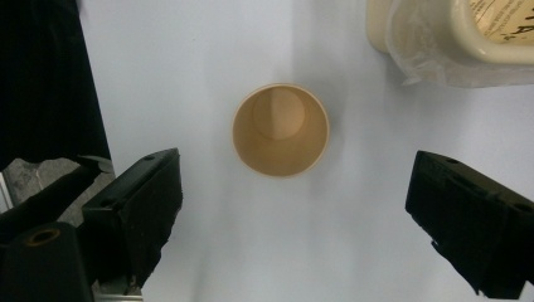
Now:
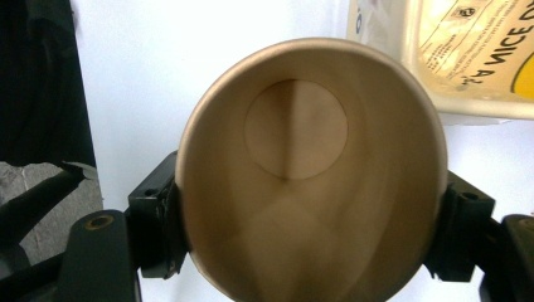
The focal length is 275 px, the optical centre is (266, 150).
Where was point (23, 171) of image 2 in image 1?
[37, 172]
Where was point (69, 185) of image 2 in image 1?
[83, 183]
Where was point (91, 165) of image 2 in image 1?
[106, 157]
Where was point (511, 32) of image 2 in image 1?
out of view
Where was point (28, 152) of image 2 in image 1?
[42, 146]
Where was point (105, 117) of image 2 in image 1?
[118, 105]
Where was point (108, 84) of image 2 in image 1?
[120, 70]
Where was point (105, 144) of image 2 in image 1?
[119, 132]
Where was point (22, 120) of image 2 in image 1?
[34, 112]
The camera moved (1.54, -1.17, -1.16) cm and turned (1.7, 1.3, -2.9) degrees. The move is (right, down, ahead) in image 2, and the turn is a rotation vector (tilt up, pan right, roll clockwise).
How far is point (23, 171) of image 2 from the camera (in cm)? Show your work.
In image 1: (37, 172)
Lens distortion: small
With the camera's turn undone = (37, 172) rotated by (-1.7, -1.3, 2.9) degrees = (25, 169)
Shift in x = 25 − 23 = 2 px, too small to triangulate
Depth ≈ 105.5 cm
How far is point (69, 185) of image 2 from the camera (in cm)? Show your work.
In image 1: (83, 183)
Lens distortion: small
With the camera's turn undone = (83, 183) rotated by (-1.7, -1.3, 2.9) degrees = (72, 182)
Shift in x = 72 − 69 = 3 px, too small to triangulate
Depth ≈ 46.6 cm
